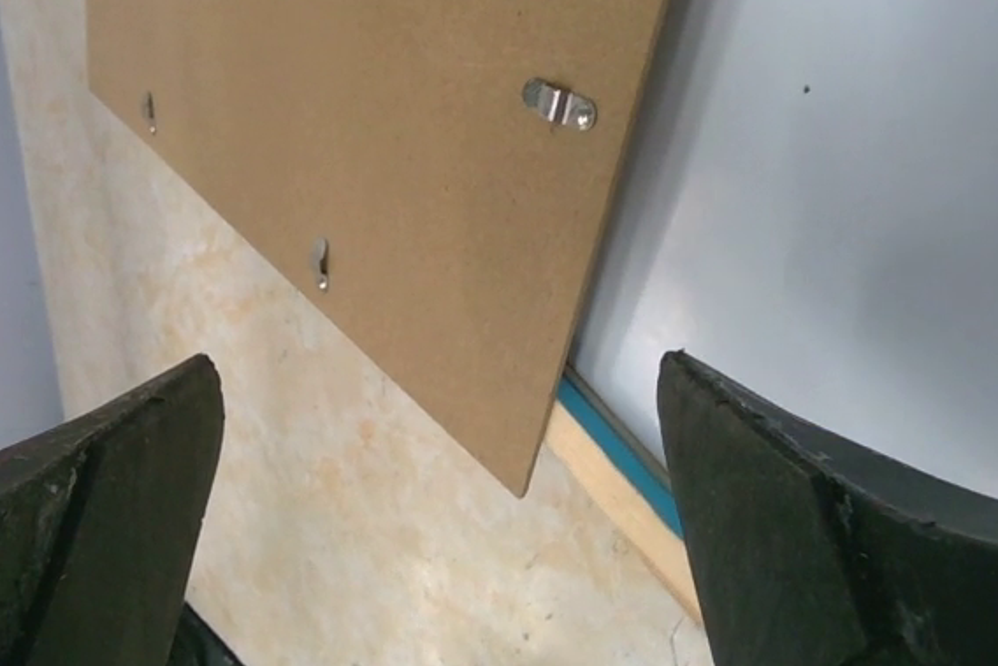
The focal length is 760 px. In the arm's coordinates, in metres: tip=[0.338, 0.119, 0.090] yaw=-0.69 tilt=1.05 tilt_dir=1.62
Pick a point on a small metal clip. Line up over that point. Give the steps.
Small metal clip: pixel (566, 108)
Where the gripper would land: (668, 309)
Error right in the image: about -0.015 m
Error up in the image: about 0.051 m
Image right, in the arm's axes = (cos(yaw), sin(yaw)) = (cos(-0.69), sin(-0.69)) = (0.771, -0.637)
Image up, in the arm's axes = (-sin(yaw), cos(yaw)) = (0.637, 0.771)
Move = error right * image right + error up * image up = -0.015 * (0.771, -0.637) + 0.051 * (0.637, 0.771) = (0.021, 0.049) m
Target = tip + move = (0.338, 0.119) + (0.021, 0.049) = (0.359, 0.168) m
Distance to move = sqrt(0.021^2 + 0.049^2) = 0.053 m
Lined up before the move (within 0.02 m)? 0.053 >= 0.02, so no
